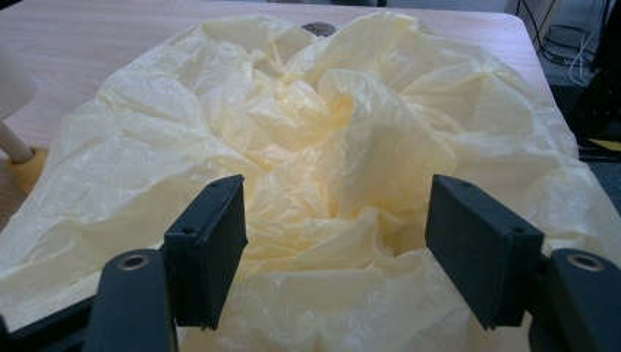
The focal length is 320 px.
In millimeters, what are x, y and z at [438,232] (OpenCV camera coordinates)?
(38, 17, 94)

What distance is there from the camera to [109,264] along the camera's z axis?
6.3 centimetres

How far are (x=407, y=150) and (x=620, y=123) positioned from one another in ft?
4.356

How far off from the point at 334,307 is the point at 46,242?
0.115 meters

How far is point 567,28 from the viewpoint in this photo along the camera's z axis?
1.499 m

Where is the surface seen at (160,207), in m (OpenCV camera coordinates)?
(-0.074, 0.016, 0.157)

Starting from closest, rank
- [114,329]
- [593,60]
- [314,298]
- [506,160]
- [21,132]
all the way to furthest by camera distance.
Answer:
1. [114,329]
2. [314,298]
3. [506,160]
4. [21,132]
5. [593,60]

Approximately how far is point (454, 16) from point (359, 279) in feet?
1.343

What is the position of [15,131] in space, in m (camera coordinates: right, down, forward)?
(-0.282, -0.043, 0.303)

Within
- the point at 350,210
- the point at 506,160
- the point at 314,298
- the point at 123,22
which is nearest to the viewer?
the point at 314,298

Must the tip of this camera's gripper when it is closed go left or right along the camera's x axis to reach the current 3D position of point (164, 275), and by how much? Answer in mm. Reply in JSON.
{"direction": "left", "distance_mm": 37}

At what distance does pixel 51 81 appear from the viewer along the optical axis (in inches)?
14.22

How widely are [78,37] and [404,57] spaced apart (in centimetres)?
46.3

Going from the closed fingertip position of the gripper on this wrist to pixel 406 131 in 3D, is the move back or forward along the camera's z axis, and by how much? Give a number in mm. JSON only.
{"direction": "forward", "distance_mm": 44}

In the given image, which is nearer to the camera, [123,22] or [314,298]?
[314,298]

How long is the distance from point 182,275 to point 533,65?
0.384 m

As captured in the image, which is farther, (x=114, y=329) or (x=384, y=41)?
(x=384, y=41)

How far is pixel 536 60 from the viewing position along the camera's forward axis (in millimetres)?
327

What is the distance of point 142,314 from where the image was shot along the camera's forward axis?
1.99 inches

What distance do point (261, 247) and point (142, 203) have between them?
2.34 inches

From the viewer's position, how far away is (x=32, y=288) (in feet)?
0.361

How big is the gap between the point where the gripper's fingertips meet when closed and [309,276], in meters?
0.032

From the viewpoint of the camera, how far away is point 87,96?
0.336 metres

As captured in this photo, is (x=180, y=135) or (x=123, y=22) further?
(x=123, y=22)

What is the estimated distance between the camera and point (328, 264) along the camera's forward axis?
0.144 meters

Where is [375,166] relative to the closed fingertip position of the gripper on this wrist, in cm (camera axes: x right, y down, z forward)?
(2.4, -1.1, 4.9)

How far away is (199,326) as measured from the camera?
7.1 cm
